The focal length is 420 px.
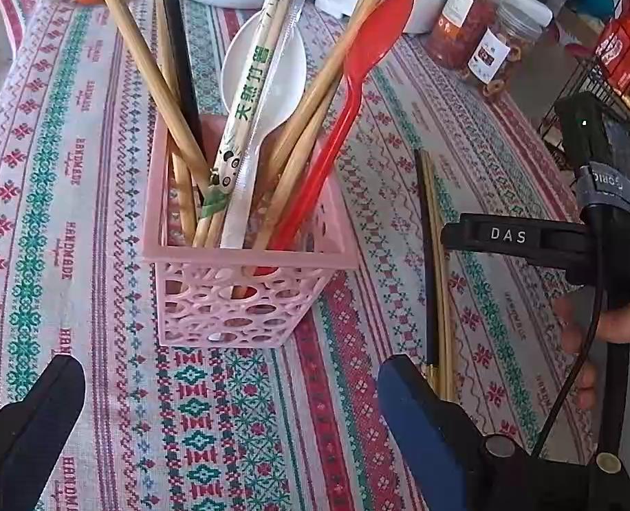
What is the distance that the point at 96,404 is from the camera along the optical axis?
0.18m

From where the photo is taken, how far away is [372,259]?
288 millimetres

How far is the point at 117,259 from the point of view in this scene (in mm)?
229

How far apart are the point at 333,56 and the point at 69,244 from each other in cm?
18.4

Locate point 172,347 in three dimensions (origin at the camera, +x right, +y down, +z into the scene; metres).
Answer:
(-0.076, 0.051, 0.216)

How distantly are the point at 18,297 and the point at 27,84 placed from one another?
0.654 ft

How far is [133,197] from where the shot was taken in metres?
0.26

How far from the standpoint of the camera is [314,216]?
18.5 centimetres

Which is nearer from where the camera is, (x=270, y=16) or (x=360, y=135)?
(x=270, y=16)

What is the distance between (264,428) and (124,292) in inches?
4.29

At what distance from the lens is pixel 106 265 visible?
0.23m

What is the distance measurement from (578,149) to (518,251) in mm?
70

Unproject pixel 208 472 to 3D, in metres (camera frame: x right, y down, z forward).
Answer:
(-0.049, 0.109, 0.186)

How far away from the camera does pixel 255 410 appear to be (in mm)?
211

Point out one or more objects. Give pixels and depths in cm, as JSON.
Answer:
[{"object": "pink perforated basket", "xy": [247, 278], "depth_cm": 15.9}, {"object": "patterned tablecloth", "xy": [123, 470], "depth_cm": 17.2}, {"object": "red spoon", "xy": [373, 40], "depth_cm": 14.3}, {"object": "white spoon", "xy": [287, 83], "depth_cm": 16.3}]

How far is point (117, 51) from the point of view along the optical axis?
0.32 meters

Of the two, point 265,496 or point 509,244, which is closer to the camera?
point 265,496

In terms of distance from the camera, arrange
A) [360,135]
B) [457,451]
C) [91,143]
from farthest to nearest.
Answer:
[360,135] > [91,143] > [457,451]
